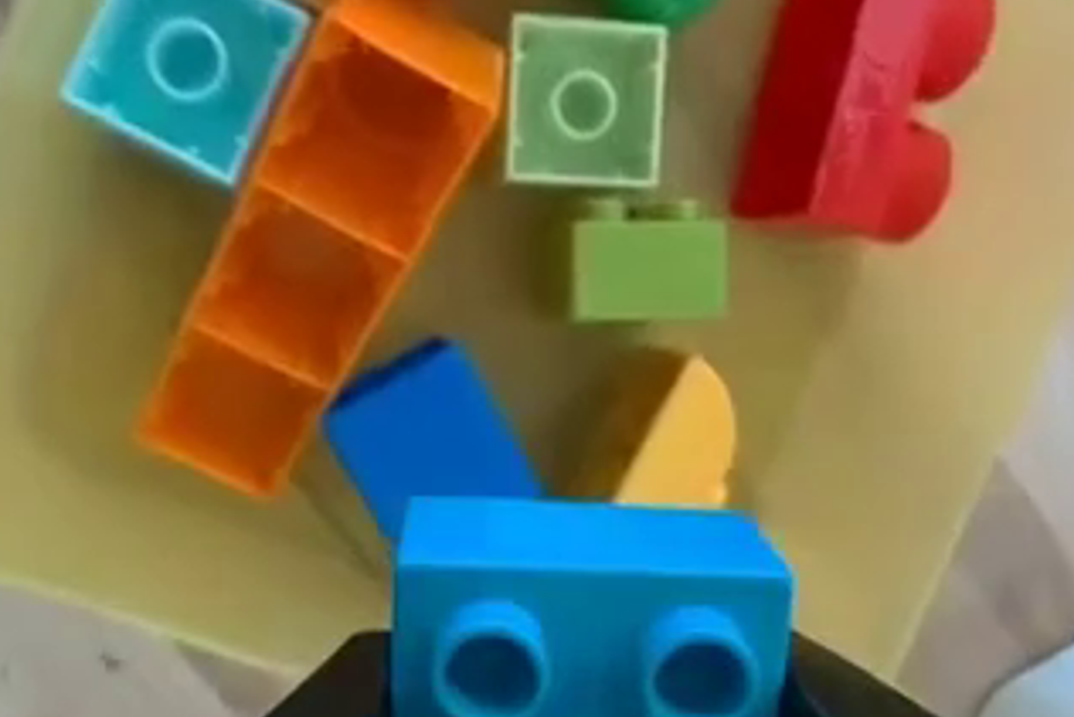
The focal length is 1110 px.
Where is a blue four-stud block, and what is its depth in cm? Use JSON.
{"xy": [423, 436], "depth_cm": 22.2}
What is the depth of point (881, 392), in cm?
27.3
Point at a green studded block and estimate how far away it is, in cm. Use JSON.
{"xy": [589, 79], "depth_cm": 22.4}
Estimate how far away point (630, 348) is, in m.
0.258
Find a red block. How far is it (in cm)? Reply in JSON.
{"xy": [881, 32], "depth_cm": 22.2}
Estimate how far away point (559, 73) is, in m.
0.223
